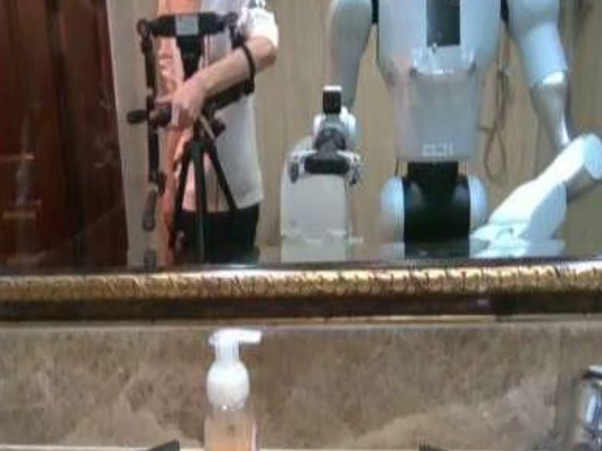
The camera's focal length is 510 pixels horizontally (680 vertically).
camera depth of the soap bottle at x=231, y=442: 46.6 cm.
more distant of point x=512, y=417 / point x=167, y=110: Point x=167, y=110.
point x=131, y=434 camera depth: 59.6 cm.
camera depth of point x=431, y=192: 122.8 cm.
